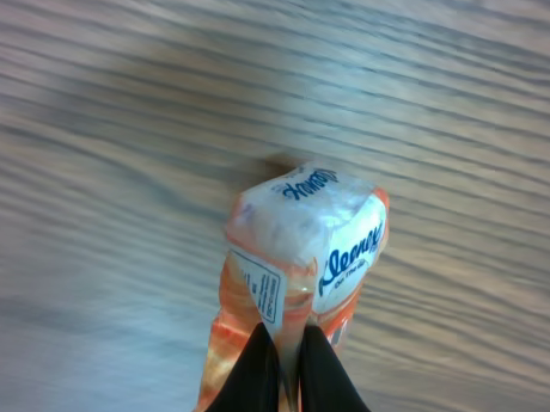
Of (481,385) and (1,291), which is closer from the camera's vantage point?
(1,291)

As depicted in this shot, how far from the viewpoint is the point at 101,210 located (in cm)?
15.8

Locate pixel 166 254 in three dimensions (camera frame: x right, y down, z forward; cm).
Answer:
(-4.4, 2.0, 16.3)

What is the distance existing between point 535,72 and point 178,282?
0.173 meters

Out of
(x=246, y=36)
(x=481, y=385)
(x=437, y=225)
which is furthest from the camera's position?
(x=481, y=385)

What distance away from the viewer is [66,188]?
0.510 ft

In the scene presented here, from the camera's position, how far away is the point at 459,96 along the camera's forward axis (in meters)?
0.154

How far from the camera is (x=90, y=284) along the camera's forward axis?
165 mm

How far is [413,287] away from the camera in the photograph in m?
0.172

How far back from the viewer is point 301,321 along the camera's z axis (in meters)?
0.086

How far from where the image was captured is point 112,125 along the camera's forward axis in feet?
0.495

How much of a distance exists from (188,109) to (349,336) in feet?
0.396

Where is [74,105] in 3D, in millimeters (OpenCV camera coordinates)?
(-74, -38, 149)

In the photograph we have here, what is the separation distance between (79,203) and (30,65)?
0.053 m

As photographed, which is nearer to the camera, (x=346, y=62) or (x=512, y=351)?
(x=346, y=62)

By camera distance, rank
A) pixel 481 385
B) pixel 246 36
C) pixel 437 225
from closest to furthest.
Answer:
pixel 246 36, pixel 437 225, pixel 481 385

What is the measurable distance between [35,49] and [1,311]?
105 millimetres

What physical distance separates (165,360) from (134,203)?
0.071 meters

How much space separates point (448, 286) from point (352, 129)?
0.280 ft

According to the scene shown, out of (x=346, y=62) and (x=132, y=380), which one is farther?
(x=132, y=380)

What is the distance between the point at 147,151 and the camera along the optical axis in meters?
0.154

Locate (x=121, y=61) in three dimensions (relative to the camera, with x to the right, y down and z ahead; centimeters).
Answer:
(-5.6, -5.3, 14.6)

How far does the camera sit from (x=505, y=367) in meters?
0.185
